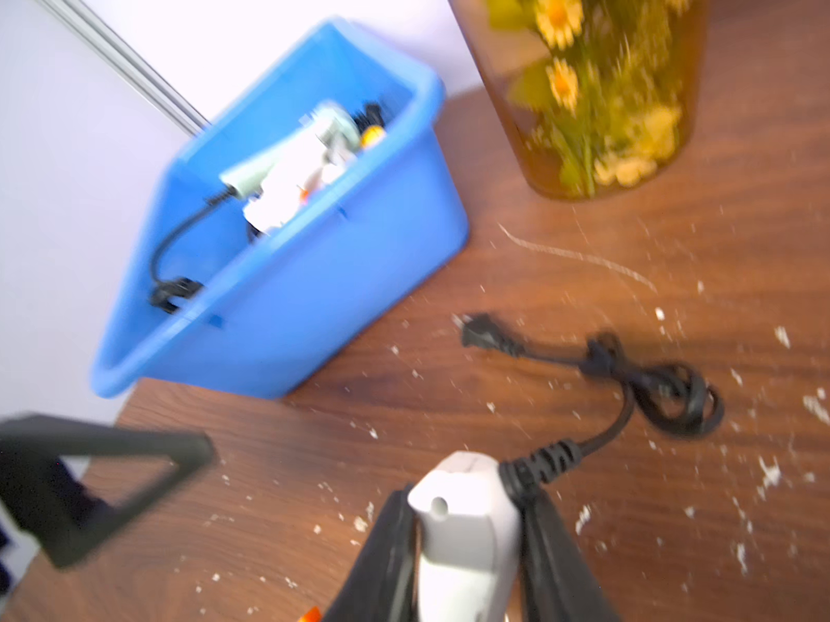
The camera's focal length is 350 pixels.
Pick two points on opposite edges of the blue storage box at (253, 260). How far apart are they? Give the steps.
Physical size ~ 30.0 cm
Edge pixels: (102, 396), (443, 90)
Apparent size = sqrt((443 - 102)**2 + (396 - 90)**2) = 458 px
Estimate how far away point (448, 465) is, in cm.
9.1
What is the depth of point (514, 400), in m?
0.237
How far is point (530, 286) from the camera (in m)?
0.276
